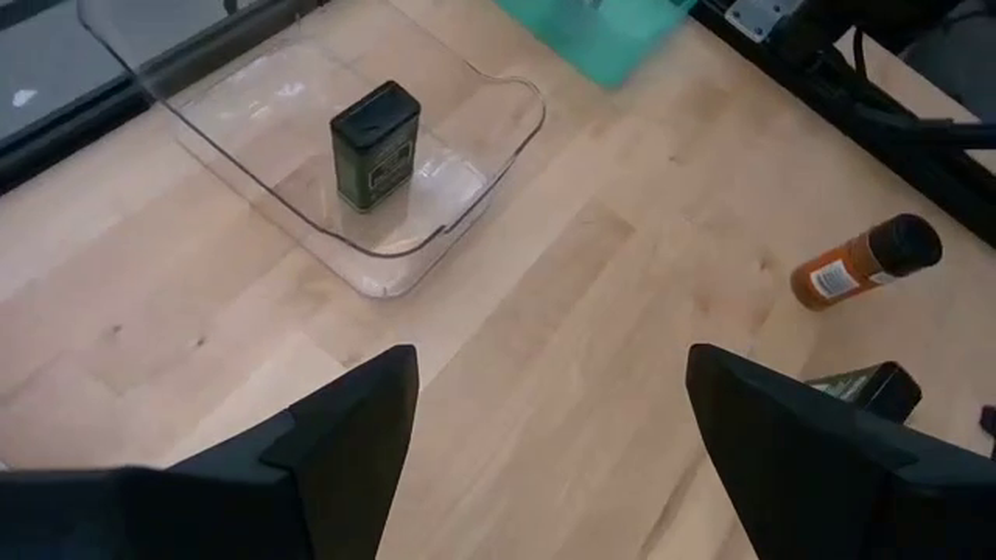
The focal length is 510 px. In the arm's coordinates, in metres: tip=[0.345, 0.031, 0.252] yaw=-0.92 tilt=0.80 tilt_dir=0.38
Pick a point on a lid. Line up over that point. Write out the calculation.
Lid: pixel (904, 240)
Where the gripper would land: (416, 463)
Offset right in the image ≈ 0.339 m
Offset up in the image ≈ 0.155 m
Image right, in the arm's axes = (cos(yaw), sin(yaw)) = (cos(-0.92), sin(-0.92)) = (0.606, -0.796)
Image up, in the arm's axes = (-sin(yaw), cos(yaw)) = (0.796, 0.606)
Move = offset right × image right + offset up × image up = 0.339 × (0.606, -0.796) + 0.155 × (0.796, 0.606) = (0.329, -0.176) m
Goal = tip + move = (0.345, 0.031) + (0.329, -0.176) = (0.674, -0.145) m
Distance to move = √(0.329² + (-0.176)²) = 0.373 m
Lined up before the move (within 0.02 m)? 0.373 ≥ 0.02, so no
